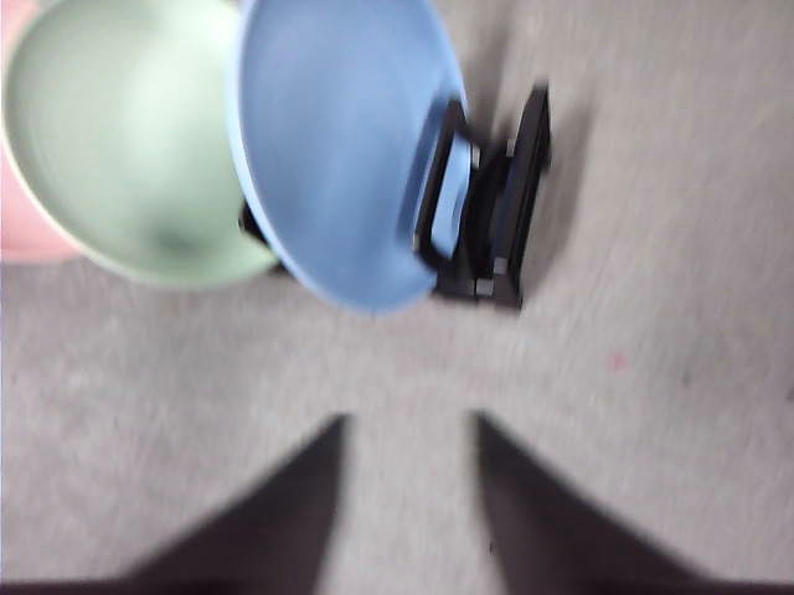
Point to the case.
The camera can't see the case from here.
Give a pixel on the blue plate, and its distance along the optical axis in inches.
(340, 149), 12 in
